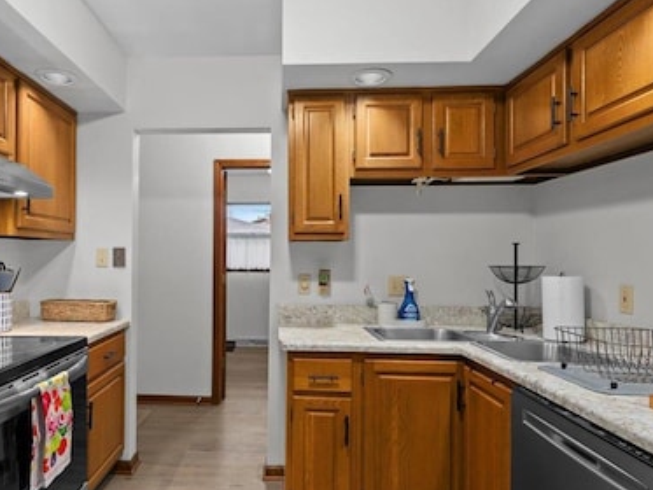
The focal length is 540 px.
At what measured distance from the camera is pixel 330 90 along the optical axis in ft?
9.23

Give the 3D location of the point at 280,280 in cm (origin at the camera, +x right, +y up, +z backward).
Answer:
(-27, -20, -307)

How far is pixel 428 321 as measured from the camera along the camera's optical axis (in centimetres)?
307

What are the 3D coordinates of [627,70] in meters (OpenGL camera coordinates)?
(0.95, 0.56, -1.89)

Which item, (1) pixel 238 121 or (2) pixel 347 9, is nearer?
(2) pixel 347 9

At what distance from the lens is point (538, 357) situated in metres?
2.47

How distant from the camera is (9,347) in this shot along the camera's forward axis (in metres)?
1.95

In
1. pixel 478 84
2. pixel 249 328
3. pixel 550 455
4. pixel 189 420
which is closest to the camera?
pixel 550 455

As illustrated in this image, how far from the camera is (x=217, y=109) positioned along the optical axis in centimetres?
313

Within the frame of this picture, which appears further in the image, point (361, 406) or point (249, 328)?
point (249, 328)

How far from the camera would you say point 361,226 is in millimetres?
3137

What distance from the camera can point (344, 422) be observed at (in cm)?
239

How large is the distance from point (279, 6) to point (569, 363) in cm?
197

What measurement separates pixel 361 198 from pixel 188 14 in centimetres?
133

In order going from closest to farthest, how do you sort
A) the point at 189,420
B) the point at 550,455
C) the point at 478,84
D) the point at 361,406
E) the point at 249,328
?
the point at 550,455
the point at 361,406
the point at 478,84
the point at 189,420
the point at 249,328

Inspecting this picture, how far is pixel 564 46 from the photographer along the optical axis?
7.59 ft

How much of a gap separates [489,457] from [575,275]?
1047 millimetres

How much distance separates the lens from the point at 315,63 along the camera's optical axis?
8.05 ft

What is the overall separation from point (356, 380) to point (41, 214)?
174 centimetres

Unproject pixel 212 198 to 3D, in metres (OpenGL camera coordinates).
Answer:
(-0.97, 0.39, -4.48)

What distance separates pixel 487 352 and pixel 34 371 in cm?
171

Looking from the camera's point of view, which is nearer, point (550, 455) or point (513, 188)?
point (550, 455)

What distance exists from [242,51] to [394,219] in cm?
129
